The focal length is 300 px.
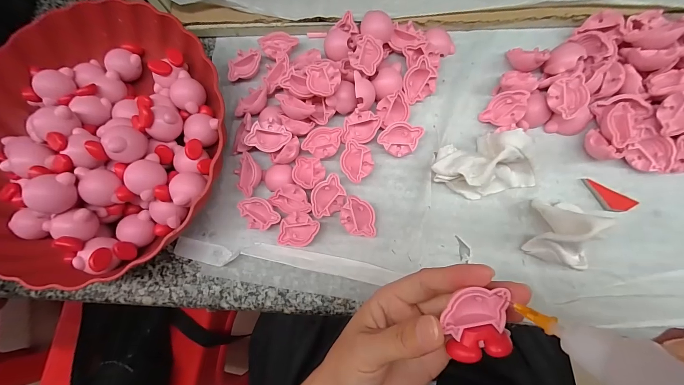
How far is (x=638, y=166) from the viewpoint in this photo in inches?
9.19

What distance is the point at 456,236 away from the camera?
24.3cm

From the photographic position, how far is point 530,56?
0.24 metres

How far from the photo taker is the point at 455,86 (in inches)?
10.43

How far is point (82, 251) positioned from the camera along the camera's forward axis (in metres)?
0.22

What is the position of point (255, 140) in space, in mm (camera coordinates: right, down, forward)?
(-74, -45, 257)

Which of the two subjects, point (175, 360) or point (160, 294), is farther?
point (175, 360)

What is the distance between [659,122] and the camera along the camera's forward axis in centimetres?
22.4

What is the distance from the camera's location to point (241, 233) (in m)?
0.26

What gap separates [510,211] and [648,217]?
101 millimetres

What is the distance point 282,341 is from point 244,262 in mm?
159

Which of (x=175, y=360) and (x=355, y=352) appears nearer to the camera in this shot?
(x=355, y=352)

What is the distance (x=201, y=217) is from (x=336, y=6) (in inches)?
9.00

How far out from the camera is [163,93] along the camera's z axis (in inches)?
10.55

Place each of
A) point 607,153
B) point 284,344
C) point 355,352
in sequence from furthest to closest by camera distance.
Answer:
point 284,344, point 607,153, point 355,352

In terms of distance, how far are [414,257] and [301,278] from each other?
0.10 meters

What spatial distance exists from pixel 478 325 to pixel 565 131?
0.622ft

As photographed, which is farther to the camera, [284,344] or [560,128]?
[284,344]

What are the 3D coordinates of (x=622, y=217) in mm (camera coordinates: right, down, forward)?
(217, 20, 232)

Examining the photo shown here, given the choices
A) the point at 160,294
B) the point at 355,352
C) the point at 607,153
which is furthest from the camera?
the point at 160,294

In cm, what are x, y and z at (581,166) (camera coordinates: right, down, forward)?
(19.5, -2.1, 24.3)

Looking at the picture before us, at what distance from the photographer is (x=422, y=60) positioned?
251mm

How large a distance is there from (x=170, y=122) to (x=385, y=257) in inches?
8.08
